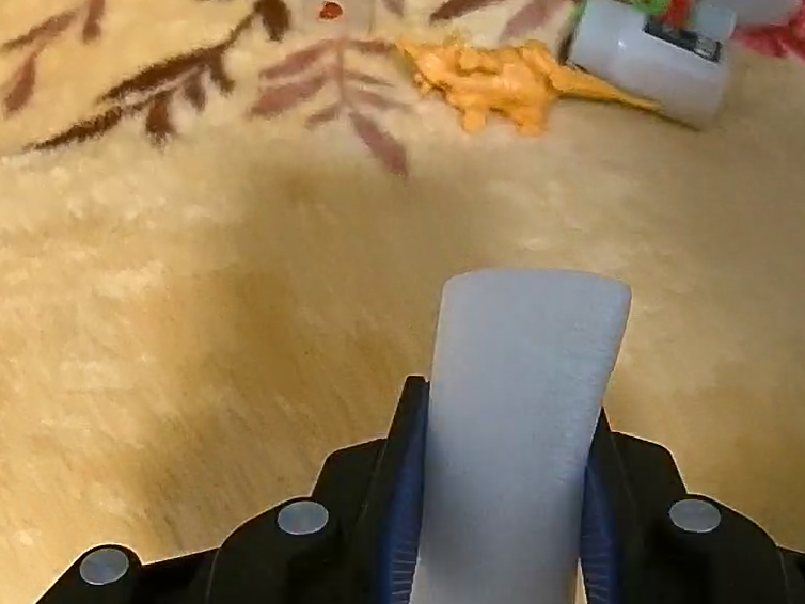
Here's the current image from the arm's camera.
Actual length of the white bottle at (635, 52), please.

3.1 inches

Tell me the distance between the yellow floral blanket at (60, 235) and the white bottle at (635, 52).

10.1 inches

